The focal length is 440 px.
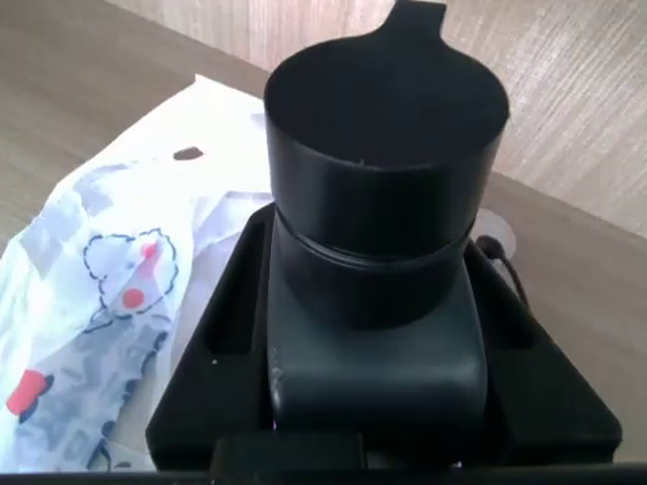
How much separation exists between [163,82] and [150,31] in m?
0.085

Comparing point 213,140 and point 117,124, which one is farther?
point 117,124

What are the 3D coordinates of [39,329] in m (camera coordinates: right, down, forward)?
(-0.164, 0.050, 0.248)

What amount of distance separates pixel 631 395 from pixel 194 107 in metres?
0.371

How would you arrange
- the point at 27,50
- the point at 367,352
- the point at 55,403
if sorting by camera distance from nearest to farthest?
the point at 367,352
the point at 55,403
the point at 27,50

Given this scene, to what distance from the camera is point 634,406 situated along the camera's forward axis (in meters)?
0.326

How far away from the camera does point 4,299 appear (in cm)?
24.5

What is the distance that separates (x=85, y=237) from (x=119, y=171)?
5.1cm

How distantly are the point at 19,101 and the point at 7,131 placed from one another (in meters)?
0.038

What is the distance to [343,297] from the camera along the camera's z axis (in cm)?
6.7

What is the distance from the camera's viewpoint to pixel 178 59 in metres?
0.453

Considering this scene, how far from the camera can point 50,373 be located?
26.0 cm

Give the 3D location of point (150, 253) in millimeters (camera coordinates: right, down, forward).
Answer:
(-127, 8, 319)

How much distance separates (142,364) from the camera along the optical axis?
0.942ft

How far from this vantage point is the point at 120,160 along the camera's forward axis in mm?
283

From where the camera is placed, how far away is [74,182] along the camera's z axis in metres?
0.285

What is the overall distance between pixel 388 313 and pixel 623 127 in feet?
1.206

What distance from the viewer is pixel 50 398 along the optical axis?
25.4cm

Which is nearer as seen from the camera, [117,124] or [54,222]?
[54,222]

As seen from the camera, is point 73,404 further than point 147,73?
No

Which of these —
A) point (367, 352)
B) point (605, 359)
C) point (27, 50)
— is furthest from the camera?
point (27, 50)

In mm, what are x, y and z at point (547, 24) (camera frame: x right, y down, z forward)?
(159, -154, 314)
